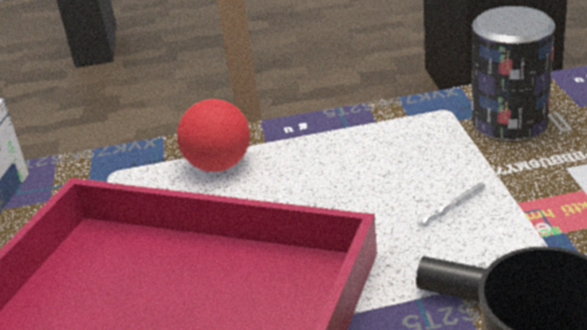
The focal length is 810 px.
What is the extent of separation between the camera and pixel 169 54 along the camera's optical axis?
2869 millimetres

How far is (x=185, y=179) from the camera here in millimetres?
764

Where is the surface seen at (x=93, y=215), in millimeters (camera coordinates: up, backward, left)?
(-42, -719, 171)

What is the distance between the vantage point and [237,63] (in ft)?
6.818

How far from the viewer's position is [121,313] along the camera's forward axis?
618 mm

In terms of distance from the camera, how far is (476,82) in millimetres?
745

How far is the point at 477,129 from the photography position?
769mm

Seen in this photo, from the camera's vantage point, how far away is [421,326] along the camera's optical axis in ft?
1.881

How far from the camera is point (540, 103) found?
0.734 metres
